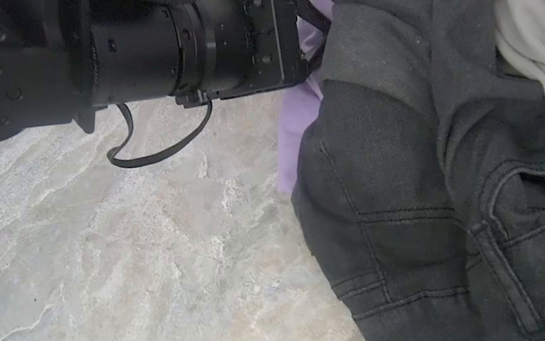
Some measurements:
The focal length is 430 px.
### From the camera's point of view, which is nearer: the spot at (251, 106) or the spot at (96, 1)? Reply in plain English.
The closer one is the spot at (96, 1).

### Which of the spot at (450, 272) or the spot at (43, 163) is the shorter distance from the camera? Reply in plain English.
The spot at (450, 272) is closest.

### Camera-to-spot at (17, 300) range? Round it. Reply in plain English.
39 centimeters, roughly.

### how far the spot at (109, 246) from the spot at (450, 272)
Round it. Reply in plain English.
Straight line: 29 centimeters.

